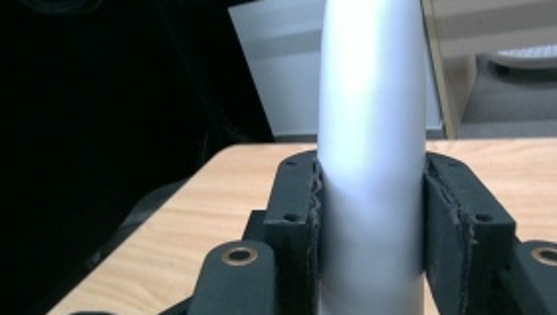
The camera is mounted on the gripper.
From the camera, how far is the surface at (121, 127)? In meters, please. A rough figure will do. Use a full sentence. Along the camera's viewing axis, the surface at (121, 127) is 1.31 meters out.
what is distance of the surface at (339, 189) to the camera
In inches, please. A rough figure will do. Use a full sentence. In camera coordinates, the surface at (339, 189) has a depth of 4 inches.
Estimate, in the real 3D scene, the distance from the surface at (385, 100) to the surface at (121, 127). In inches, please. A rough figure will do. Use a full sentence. In the real scene, the surface at (385, 100) and the surface at (121, 127) are separated by 52 inches, point to point.
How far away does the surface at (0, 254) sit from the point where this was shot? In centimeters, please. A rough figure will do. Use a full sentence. In camera coordinates, the surface at (0, 254) has a depth of 106 centimeters.
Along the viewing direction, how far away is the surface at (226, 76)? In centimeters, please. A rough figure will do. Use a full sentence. The surface at (226, 76) lies at roughly 148 centimeters from the camera.
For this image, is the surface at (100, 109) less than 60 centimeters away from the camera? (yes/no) No.
